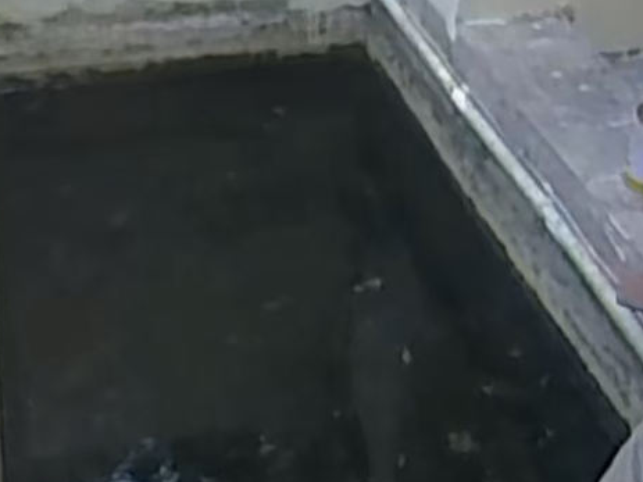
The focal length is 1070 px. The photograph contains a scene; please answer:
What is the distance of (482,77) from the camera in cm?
212.8

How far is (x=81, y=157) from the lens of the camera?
2457 mm

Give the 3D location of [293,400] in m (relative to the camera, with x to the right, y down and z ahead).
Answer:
(-0.048, 0.280, 1.878)

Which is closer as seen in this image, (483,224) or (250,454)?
(250,454)

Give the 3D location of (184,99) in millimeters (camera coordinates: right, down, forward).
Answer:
(-342, -353, 2705)

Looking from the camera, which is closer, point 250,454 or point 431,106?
point 250,454

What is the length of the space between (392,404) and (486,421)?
16.8cm

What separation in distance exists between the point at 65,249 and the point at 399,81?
3.119 ft

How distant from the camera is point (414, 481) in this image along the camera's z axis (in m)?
1.73

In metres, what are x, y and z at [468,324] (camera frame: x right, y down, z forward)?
(0.285, 0.161, 2.060)

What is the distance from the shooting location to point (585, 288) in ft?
6.12

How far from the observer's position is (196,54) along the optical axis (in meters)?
2.75

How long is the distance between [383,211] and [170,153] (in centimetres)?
53.4

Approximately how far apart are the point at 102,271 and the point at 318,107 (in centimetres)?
80.2

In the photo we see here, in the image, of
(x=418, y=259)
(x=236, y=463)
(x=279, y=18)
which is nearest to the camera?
(x=236, y=463)

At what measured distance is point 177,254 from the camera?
2230mm

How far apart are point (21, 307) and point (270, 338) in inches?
18.37

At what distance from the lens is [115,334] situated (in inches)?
79.10

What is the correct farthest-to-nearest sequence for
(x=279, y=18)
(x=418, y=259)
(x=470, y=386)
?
(x=279, y=18) → (x=418, y=259) → (x=470, y=386)

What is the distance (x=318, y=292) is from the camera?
2.13m

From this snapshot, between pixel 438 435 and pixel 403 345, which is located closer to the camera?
pixel 438 435

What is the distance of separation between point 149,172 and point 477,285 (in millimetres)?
802

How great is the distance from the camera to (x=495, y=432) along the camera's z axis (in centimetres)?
182.7
